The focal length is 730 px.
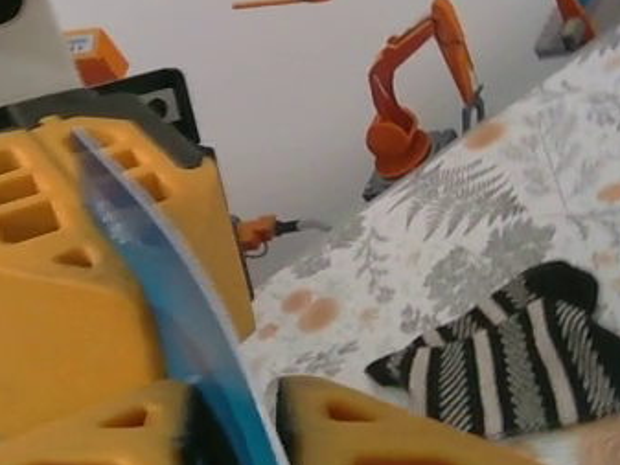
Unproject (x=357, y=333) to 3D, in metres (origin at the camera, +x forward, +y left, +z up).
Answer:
(0.596, -0.036, -0.079)

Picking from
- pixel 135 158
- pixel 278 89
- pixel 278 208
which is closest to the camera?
pixel 135 158

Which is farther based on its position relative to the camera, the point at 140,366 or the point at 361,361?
the point at 361,361

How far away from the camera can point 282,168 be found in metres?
0.780

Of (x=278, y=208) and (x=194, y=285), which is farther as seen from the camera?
(x=278, y=208)

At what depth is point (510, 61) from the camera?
2.643 ft

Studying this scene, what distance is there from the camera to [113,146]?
13.9 cm

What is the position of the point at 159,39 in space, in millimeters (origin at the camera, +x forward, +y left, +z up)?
(689, 148, 190)

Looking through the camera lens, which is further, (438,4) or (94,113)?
(438,4)

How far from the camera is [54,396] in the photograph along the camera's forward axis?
0.359ft

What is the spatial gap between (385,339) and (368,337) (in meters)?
0.017

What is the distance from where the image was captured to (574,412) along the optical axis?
0.433 m

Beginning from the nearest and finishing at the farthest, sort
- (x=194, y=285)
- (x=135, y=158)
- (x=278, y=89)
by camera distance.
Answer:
(x=194, y=285) < (x=135, y=158) < (x=278, y=89)

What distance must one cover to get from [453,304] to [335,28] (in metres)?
0.325

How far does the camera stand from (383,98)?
0.781 metres

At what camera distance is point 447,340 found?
0.524m

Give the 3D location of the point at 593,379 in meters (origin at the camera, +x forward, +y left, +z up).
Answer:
(0.438, -0.159, -0.082)

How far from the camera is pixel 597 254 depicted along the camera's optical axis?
52.2 cm

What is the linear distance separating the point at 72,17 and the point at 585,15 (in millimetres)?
552

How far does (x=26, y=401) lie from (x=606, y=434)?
1.240ft

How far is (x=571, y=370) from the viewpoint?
451mm

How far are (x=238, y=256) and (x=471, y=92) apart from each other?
2.363 ft
